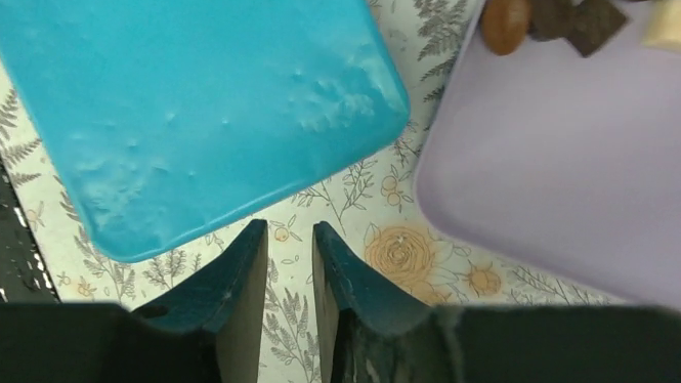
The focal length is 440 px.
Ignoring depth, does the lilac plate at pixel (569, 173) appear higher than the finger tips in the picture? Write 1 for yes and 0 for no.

1.

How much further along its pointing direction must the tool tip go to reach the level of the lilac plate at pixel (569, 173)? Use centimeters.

About 9.1 cm.

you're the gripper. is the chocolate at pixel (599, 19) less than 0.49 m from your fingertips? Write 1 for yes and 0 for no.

1

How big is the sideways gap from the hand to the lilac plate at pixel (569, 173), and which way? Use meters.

Right: 0.169 m.

